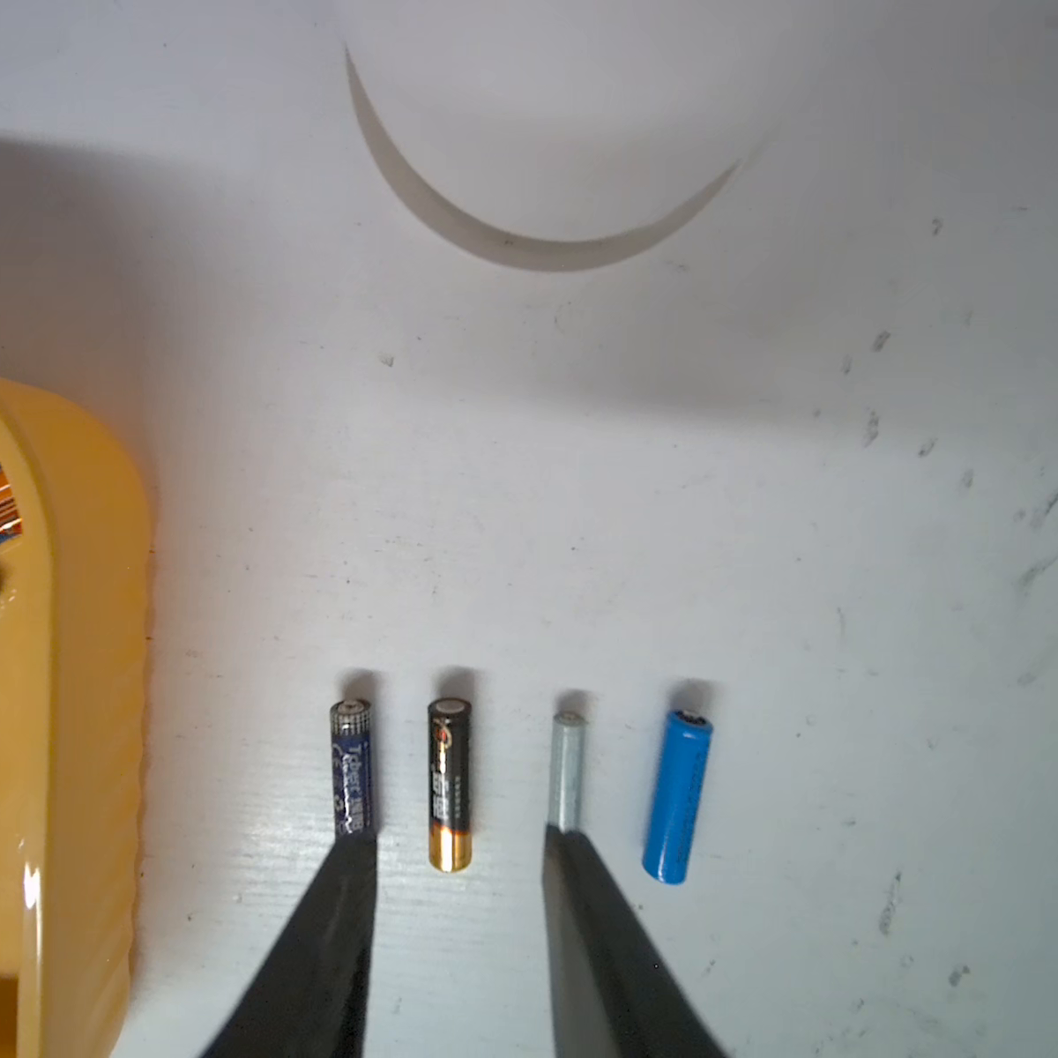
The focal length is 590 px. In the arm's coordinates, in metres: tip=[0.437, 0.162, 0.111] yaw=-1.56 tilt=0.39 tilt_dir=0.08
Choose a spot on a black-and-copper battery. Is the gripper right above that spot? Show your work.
Black-and-copper battery: pixel (449, 711)
Going straight down, the gripper lands at: (462, 666)
Gap right in the picture ≈ -0.004 m
Gap up in the picture ≈ -0.011 m
Picture right, in the arm's axes = (cos(yaw), sin(yaw)) = (cos(-1.56), sin(-1.56)) = (0.011, -1.000)
Picture up, in the arm's axes = (-sin(yaw), cos(yaw)) = (1.000, 0.011)
Move = gap right × picture right + gap up × picture up = -0.004 × (0.011, -1.000) + (-0.011) × (1.000, 0.011) = (-0.011, 0.004) m
Goal = tip + move = (0.437, 0.162) + (-0.011, 0.004) = (0.426, 0.166) m
Distance to move = √((-0.011)² + 0.004²) = 0.012 m
Lined up (within 0.02 m)? 0.012 < 0.02, so yes
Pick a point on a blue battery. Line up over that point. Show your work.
Blue battery: pixel (684, 755)
Going straight down, the gripper lands at: (462, 666)
Gap right in the picture ≈ 0.069 m
Gap up in the picture ≈ -0.022 m
Picture right, in the arm's axes = (cos(yaw), sin(yaw)) = (cos(-1.56), sin(-1.56)) = (0.011, -1.000)
Picture up, in the arm's axes = (-sin(yaw), cos(yaw)) = (1.000, 0.011)
Move = gap right × picture right + gap up × picture up = 0.069 × (0.011, -1.000) + (-0.022) × (1.000, 0.011) = (-0.021, -0.069) m
Goal = tip + move = (0.437, 0.162) + (-0.021, -0.069) = (0.416, 0.093) m
Distance to move = √((-0.021)² + (-0.069)²) = 0.072 m
Lined up already (within 0.02 m)? 0.072 ≥ 0.02, so no
